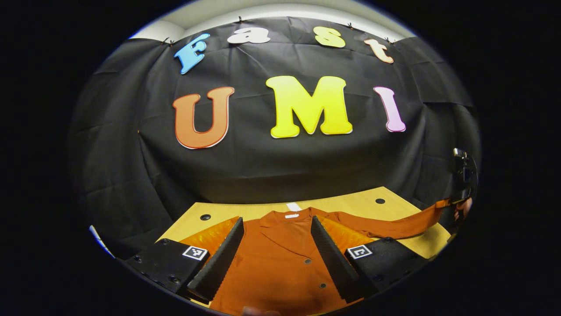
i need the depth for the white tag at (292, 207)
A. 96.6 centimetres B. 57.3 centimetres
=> B. 57.3 centimetres
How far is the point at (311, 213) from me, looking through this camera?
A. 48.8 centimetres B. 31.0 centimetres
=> A. 48.8 centimetres
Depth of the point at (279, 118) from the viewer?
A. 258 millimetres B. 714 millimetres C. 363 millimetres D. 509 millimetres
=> D. 509 millimetres
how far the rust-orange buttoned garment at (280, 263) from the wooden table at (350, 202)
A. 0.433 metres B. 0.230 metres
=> A. 0.433 metres
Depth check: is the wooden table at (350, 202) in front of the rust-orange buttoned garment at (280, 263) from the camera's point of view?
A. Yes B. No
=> B. No
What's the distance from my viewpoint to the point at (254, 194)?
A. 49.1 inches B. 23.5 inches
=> B. 23.5 inches
